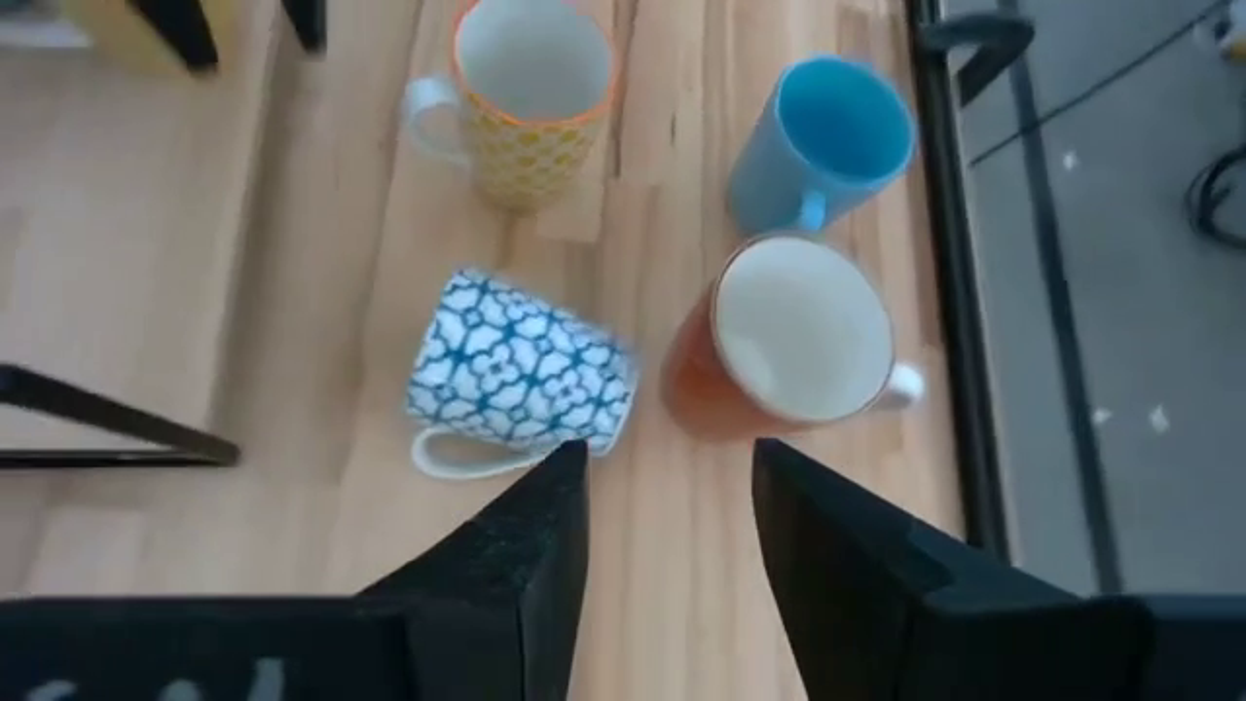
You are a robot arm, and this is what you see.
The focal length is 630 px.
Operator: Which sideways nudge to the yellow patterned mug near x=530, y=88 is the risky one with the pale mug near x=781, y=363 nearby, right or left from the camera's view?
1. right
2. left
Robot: 1. right
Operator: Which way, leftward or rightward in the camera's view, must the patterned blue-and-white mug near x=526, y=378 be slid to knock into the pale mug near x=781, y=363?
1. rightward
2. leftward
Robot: 1. rightward
